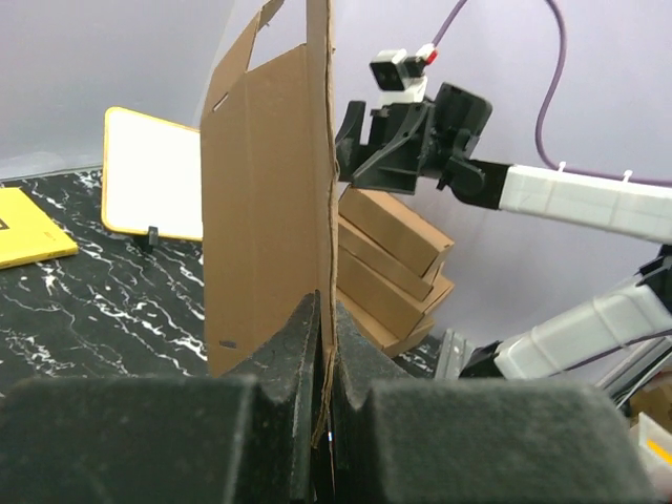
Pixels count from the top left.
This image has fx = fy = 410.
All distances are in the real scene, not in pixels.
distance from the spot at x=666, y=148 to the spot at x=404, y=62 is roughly 49cm
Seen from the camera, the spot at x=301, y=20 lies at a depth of 81cm.
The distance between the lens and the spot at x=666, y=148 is 65cm.
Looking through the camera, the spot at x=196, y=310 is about 58cm away.
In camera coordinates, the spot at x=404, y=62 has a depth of 46cm.
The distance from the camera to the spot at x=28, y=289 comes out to 47cm.
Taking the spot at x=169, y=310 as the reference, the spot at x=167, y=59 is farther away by 24cm.
